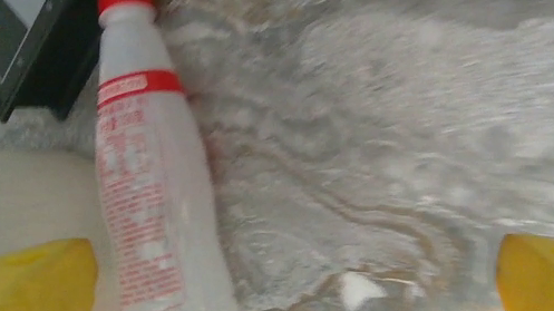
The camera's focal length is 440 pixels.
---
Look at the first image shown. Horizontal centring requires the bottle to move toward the right.
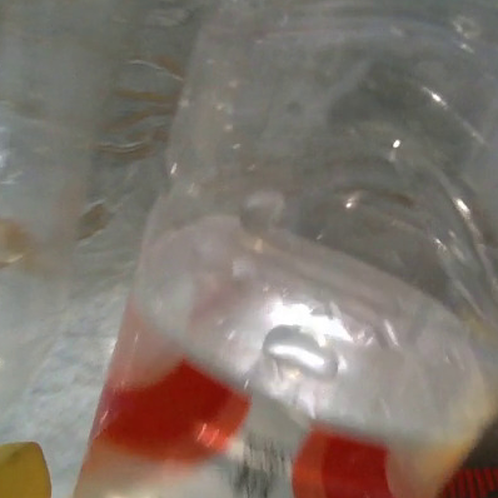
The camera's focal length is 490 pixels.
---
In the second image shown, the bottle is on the right.
